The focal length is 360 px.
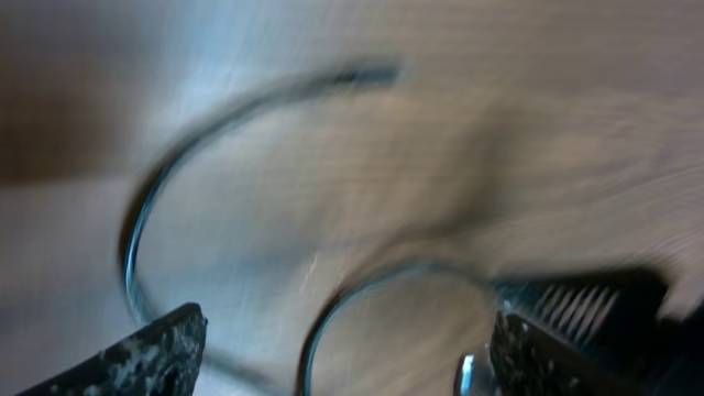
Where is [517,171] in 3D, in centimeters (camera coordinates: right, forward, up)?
(10.8, 23.4, 1.8)

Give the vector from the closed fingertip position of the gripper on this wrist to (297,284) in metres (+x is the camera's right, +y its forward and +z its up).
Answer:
(-0.026, 0.076, -0.007)

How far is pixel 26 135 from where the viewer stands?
0.105 meters

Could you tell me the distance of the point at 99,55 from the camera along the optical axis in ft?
0.355

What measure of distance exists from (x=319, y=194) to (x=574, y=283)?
0.464 feet

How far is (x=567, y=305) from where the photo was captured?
0.188 metres

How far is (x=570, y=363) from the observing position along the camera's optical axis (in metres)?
0.065

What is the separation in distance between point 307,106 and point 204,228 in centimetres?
6.4

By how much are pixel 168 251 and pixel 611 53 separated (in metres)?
0.302

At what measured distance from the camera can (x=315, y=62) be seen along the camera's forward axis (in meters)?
0.144

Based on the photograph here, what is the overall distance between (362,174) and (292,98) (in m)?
0.049

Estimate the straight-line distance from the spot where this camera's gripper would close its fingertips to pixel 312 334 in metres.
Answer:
0.099

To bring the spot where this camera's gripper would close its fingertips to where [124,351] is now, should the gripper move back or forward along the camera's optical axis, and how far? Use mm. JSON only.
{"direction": "back", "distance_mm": 29}

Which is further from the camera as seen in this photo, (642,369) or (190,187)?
(642,369)

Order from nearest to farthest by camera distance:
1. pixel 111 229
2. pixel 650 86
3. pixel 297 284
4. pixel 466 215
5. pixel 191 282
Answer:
pixel 111 229, pixel 191 282, pixel 297 284, pixel 466 215, pixel 650 86

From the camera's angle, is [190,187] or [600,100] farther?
[600,100]

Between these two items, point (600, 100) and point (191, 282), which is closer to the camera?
point (191, 282)

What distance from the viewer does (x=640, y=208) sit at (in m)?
0.356

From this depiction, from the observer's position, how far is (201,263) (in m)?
0.144

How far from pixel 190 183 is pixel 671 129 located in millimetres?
423

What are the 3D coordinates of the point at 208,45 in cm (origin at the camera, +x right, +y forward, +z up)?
(-5.0, 12.2, 5.3)

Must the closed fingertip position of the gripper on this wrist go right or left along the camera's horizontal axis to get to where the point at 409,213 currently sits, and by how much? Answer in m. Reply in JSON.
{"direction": "right", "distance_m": 0.032}

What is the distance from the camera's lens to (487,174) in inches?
8.61

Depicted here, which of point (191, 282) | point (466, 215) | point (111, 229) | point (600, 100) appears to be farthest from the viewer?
point (600, 100)

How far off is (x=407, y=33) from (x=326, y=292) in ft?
0.425

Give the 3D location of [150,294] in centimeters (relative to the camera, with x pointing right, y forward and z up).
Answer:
(-7.8, 13.7, -3.7)

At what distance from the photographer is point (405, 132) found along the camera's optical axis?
177mm
